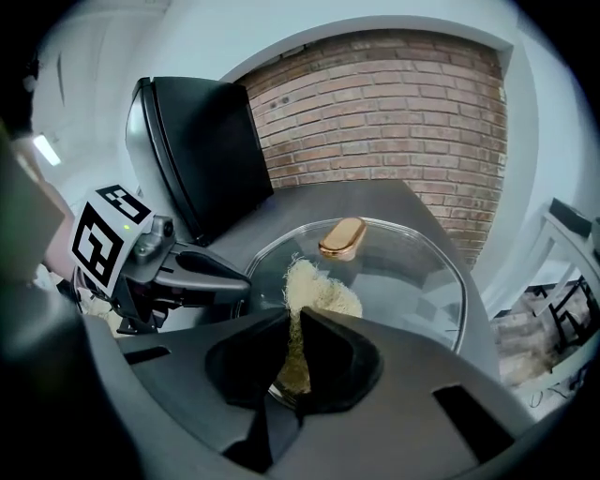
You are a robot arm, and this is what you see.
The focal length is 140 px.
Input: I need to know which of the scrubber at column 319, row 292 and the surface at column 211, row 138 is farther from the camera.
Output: the surface at column 211, row 138
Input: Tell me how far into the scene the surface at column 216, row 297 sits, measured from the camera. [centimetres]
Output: 12.9 cm
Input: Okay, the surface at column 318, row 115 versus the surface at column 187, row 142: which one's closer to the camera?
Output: the surface at column 187, row 142
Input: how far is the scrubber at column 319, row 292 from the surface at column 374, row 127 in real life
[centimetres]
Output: 68.7 cm
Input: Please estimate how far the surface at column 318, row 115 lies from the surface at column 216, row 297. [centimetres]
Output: 74.6 cm
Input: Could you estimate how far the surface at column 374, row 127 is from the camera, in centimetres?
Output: 46.1 cm
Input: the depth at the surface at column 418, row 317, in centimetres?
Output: 11.0 cm
